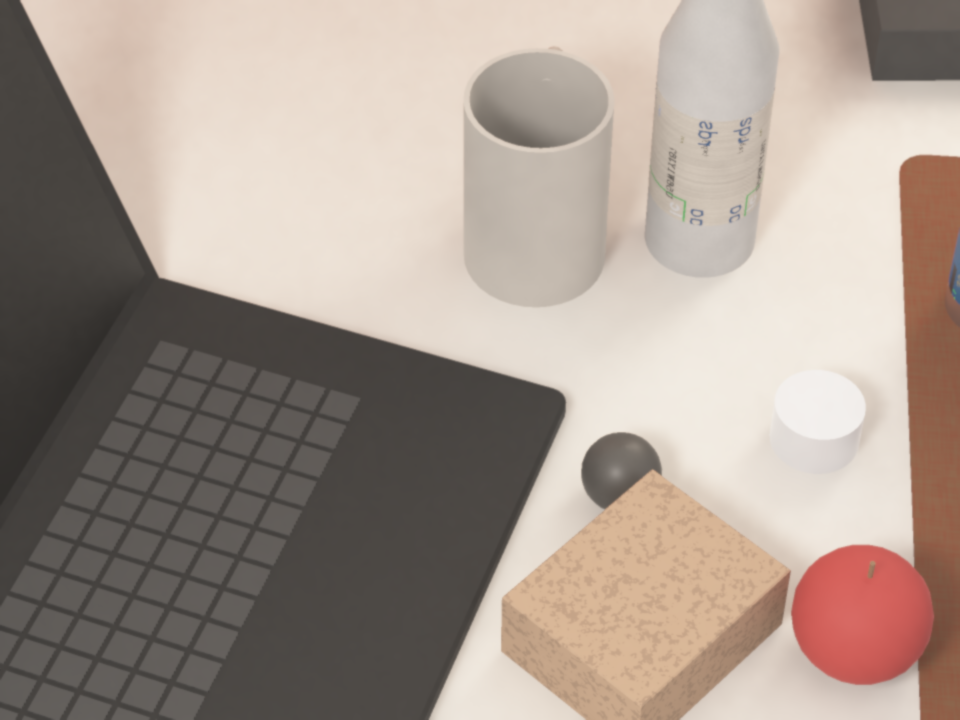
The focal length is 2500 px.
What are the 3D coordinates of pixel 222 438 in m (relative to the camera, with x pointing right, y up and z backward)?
(-0.128, -0.039, -1.245)

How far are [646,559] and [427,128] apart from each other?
0.352 metres

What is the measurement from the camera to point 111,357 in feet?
4.198

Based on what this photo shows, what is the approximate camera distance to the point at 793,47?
1453 mm

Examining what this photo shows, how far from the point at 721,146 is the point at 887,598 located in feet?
0.856

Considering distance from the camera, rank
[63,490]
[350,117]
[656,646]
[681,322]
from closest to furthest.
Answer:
1. [656,646]
2. [63,490]
3. [681,322]
4. [350,117]

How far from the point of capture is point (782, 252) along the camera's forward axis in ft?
4.416

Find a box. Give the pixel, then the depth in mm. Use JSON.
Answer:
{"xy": [644, 607], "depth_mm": 1139}

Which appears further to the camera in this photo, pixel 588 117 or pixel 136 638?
pixel 588 117

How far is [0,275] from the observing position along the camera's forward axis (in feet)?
3.923

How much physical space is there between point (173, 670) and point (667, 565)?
233 mm

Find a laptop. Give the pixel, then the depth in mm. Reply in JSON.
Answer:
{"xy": [221, 471], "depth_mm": 1230}

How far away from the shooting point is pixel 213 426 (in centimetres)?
124.9

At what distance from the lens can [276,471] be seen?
1.230 m

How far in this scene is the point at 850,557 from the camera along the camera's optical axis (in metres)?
1.141

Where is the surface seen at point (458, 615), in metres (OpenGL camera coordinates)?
(-0.010, -0.120, -1.176)

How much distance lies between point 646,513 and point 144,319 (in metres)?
0.296

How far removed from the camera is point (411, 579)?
3.901 ft

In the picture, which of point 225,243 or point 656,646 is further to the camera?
point 225,243
